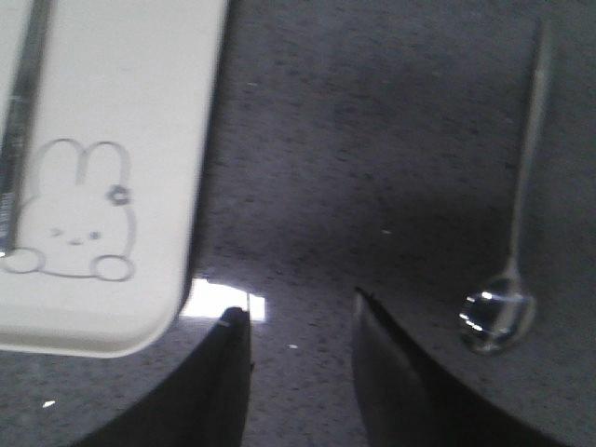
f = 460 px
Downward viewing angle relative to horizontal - 88 deg
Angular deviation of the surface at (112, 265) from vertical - 89 deg
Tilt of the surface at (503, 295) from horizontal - 0 deg
